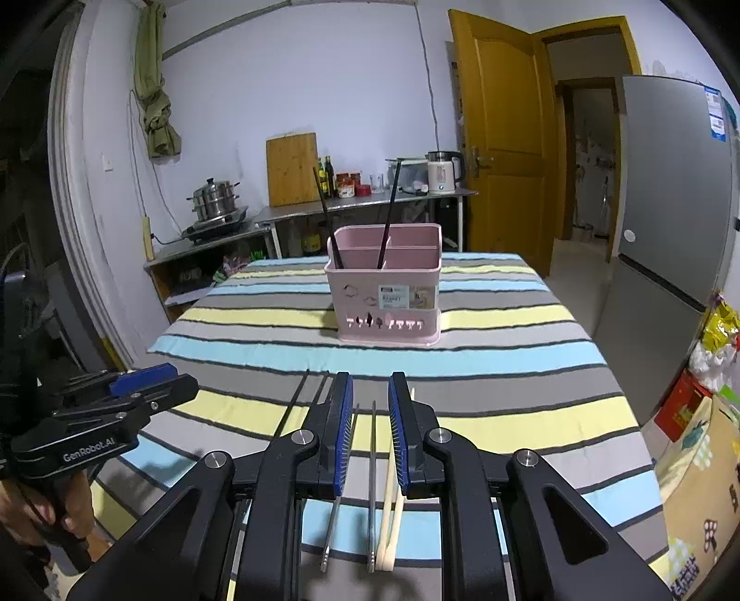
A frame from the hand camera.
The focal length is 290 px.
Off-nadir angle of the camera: 61 degrees
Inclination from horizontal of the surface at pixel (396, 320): 89 degrees
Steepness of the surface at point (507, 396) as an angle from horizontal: 0 degrees
